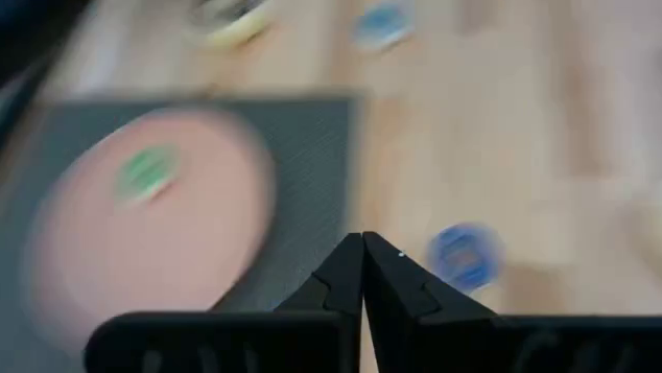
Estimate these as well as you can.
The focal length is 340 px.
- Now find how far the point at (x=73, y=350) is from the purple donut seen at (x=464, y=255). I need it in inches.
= 12.1
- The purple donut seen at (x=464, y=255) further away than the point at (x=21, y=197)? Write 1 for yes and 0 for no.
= 0
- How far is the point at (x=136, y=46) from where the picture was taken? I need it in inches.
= 15.7
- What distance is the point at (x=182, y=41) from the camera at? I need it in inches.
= 15.3
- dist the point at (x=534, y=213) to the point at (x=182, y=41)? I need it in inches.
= 15.7
